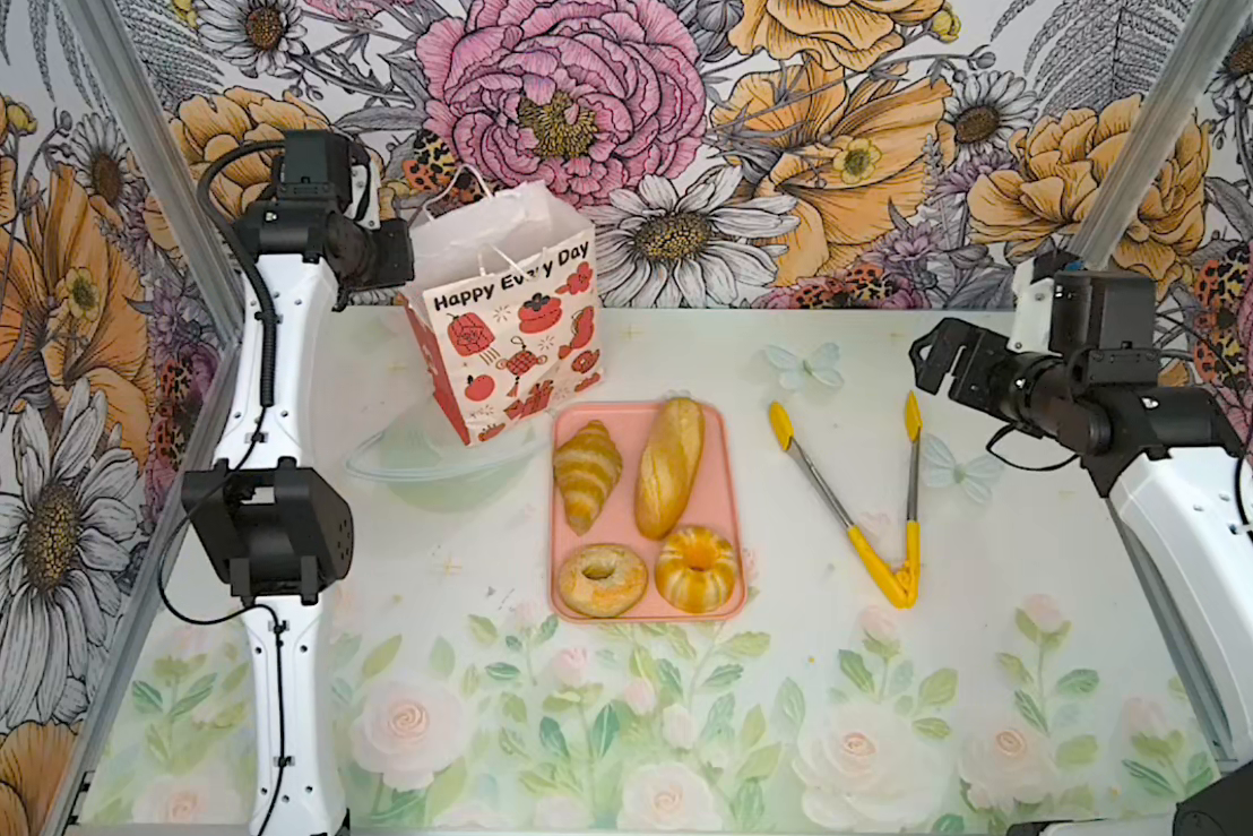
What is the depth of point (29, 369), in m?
0.834
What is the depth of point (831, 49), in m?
0.975
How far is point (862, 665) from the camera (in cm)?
91.1
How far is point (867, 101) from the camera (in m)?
1.021
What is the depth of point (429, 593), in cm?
96.5
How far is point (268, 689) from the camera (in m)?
0.652
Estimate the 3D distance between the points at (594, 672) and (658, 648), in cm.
7.4
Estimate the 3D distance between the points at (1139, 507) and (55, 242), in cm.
98.5
